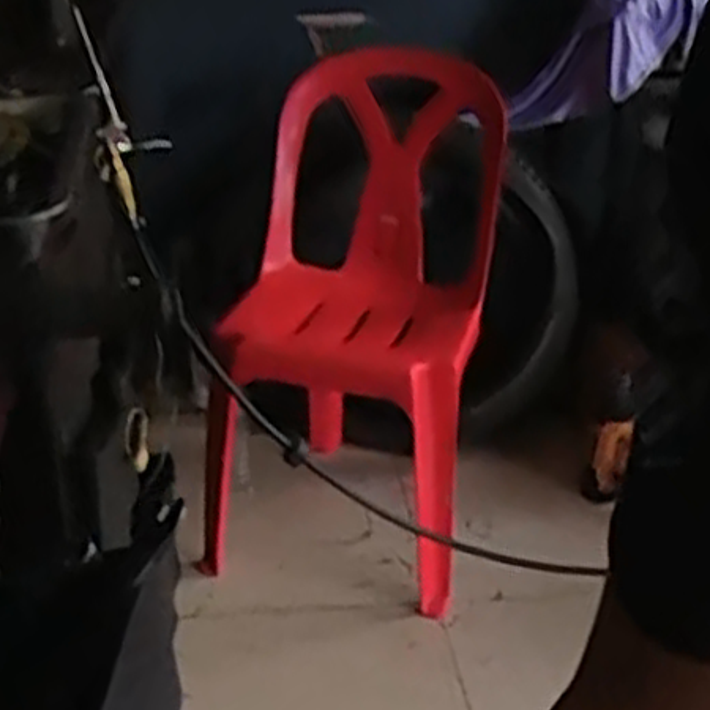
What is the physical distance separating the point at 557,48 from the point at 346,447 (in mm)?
843

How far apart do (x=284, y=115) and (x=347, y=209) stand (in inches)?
9.28

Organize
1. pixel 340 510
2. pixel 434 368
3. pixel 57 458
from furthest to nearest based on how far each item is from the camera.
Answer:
pixel 340 510
pixel 434 368
pixel 57 458

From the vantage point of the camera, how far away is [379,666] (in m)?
1.66

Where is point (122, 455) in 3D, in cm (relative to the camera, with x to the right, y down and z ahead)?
(-24.5, 10.6, 116.6)

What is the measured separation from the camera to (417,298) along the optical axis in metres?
1.90

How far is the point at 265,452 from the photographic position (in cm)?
210.2

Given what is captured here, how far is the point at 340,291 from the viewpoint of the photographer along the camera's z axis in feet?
6.16

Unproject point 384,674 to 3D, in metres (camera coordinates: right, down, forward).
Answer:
(0.043, 0.474, 1.643)

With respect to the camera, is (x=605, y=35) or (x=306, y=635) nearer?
(x=306, y=635)

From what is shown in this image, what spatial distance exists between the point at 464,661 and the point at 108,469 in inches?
30.08

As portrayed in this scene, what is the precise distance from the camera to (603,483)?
75.51 inches

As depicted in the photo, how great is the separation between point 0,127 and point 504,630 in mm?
1191

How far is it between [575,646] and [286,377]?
62.2cm

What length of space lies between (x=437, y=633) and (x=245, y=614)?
30.8cm

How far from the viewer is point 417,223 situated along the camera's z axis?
192.1 centimetres

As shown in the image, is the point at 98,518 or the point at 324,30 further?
the point at 324,30

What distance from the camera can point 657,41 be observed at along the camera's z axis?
1.95 meters

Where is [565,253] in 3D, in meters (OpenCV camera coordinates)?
(0.389, -0.188, 2.047)

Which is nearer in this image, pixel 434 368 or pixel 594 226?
pixel 434 368

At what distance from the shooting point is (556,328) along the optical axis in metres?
2.05

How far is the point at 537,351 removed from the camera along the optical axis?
80.02 inches

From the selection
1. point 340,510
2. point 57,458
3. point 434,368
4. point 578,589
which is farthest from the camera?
point 340,510
